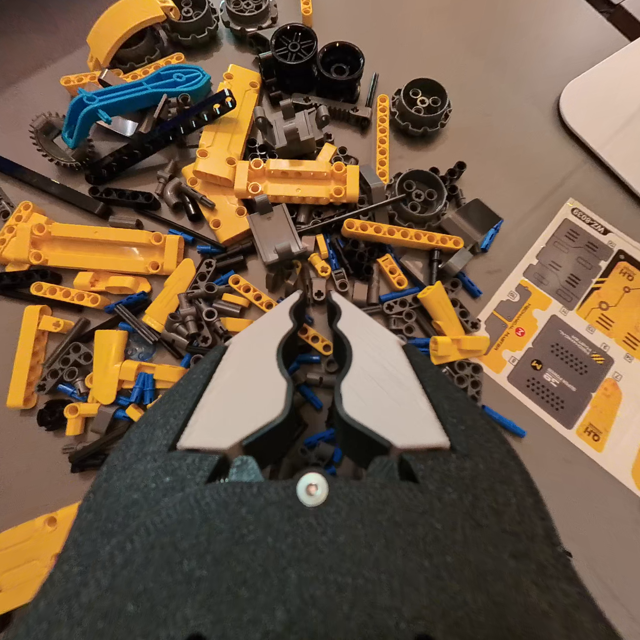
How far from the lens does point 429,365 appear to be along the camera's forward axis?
0.287ft

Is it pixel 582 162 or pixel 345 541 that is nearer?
pixel 345 541

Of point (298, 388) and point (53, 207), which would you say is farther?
point (53, 207)

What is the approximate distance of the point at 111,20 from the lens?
6.68 inches

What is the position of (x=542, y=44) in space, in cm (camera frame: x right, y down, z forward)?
(16.4, -20.3, 19.8)

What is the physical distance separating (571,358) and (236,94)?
259mm

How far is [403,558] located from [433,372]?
0.171ft

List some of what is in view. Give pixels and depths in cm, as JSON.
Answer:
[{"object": "small grey connector", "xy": [318, 289], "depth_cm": 15.3}, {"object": "grey table", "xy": [485, 69], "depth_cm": 19.3}, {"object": "white board", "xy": [609, 114], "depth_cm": 18.3}, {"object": "sticker sheet", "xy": [561, 346], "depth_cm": 15.5}]

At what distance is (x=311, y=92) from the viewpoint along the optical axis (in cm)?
18.7

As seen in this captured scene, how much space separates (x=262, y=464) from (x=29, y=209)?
0.674 feet

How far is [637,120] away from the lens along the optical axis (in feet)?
0.597

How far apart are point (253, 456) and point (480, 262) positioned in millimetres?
167

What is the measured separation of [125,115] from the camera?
0.174 m

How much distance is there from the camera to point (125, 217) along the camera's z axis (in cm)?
16.0

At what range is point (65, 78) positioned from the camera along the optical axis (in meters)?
0.177

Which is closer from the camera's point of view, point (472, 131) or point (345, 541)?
point (345, 541)

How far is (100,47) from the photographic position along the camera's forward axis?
0.564 feet

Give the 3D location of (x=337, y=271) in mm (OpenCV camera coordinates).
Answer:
(10, -28, 156)
